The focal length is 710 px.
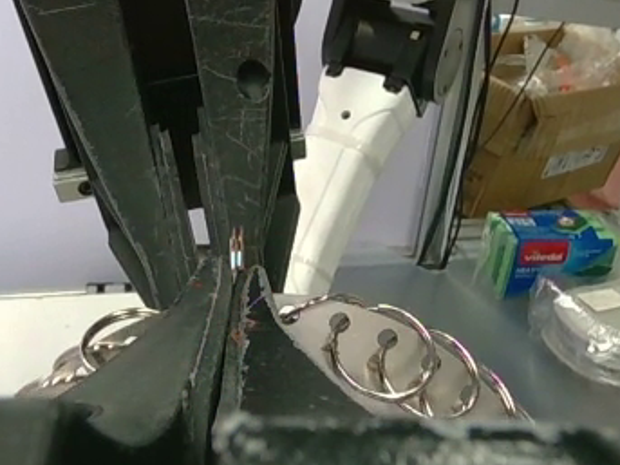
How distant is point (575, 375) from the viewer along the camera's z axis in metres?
0.696

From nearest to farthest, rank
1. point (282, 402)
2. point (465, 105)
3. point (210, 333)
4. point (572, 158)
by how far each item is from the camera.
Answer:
point (282, 402), point (210, 333), point (465, 105), point (572, 158)

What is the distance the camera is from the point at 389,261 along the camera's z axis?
83.2 cm

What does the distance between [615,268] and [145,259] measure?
706 millimetres

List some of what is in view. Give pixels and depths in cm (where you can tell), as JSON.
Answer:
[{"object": "sponge pack", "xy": [550, 246], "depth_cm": 75.5}, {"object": "keyring", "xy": [382, 351]}]

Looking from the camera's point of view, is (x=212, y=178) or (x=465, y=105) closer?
(x=212, y=178)

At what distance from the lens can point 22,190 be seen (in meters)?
0.716

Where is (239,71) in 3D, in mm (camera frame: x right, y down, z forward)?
(-17, -38, 166)

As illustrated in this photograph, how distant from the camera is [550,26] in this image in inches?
39.30

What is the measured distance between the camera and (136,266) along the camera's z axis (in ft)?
0.597

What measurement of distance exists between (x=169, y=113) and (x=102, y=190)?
26mm

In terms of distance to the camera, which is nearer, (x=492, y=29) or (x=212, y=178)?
(x=212, y=178)

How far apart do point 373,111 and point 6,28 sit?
1.206 ft

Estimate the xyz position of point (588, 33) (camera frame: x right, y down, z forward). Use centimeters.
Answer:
(37.9, -27.2, 98.3)

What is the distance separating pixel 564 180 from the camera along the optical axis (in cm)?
103.1

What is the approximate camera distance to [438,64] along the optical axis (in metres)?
0.496

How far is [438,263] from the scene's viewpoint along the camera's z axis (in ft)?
2.711

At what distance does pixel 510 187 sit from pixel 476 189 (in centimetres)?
5.8
